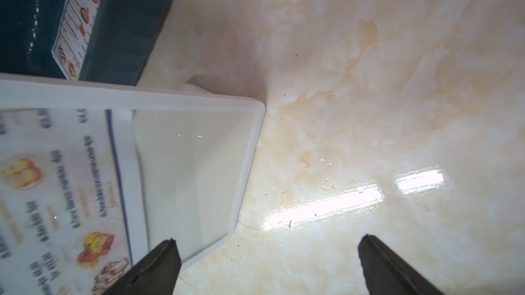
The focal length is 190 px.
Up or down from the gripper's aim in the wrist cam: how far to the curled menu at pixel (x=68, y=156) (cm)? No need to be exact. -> 4 cm up.
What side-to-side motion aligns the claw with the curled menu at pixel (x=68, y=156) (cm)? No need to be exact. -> About 10 cm left, I think.
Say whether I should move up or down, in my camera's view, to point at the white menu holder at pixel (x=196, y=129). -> Up.
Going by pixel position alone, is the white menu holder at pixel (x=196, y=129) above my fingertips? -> Yes.
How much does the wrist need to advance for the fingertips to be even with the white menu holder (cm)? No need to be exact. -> Approximately 7 cm.
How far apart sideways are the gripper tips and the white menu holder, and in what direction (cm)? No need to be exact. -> Roughly 6 cm left for the white menu holder.
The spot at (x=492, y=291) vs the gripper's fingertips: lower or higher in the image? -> The spot at (x=492, y=291) is lower in the image.
